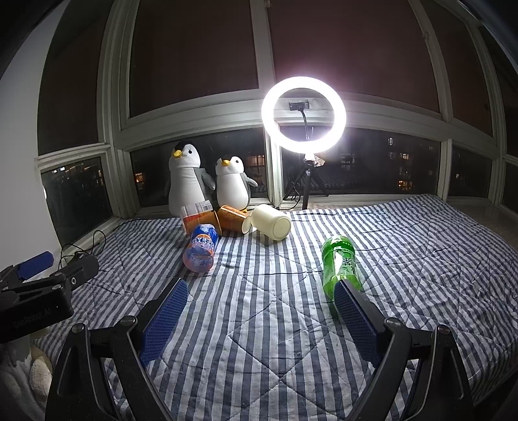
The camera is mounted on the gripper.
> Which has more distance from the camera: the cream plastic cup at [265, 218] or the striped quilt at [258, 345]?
cream plastic cup
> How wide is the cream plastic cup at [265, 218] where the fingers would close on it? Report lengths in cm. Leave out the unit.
7.4
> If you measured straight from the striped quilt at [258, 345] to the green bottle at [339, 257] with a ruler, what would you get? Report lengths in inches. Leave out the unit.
7.5
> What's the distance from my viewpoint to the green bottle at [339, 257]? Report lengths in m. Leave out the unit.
0.316
